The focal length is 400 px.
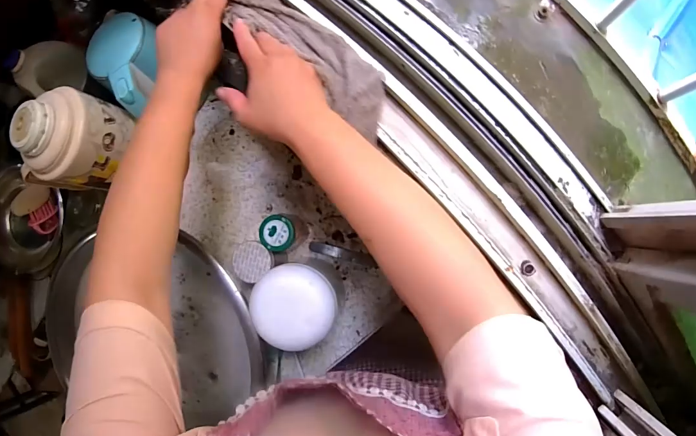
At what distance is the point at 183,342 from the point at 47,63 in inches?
19.37

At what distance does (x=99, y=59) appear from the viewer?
0.437 metres

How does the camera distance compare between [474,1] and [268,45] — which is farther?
[474,1]

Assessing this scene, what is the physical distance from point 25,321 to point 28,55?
623 mm

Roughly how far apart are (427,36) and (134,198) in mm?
336

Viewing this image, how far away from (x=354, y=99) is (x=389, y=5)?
0.484 feet

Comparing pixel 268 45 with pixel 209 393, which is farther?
pixel 209 393

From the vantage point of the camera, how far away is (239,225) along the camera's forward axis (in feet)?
2.029

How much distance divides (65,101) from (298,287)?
1.162 ft

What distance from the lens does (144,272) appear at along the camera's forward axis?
0.268 meters

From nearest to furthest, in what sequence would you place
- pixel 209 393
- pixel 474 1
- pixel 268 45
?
pixel 268 45, pixel 474 1, pixel 209 393

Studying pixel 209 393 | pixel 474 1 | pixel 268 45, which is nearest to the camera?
pixel 268 45

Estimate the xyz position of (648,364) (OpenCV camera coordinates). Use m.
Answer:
(0.391, 0.183, 0.372)

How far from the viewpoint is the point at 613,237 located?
1.232ft

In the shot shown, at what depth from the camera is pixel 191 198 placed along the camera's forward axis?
0.627 metres

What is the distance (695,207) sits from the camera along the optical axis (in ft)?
0.832

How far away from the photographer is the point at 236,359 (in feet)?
1.821

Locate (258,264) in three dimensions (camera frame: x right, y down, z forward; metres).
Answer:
(-0.122, 0.064, 0.525)

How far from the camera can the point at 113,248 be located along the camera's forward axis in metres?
0.264

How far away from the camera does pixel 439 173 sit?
15.44 inches

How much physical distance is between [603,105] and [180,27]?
493 millimetres

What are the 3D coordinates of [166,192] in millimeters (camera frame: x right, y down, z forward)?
(-149, -21, 300)
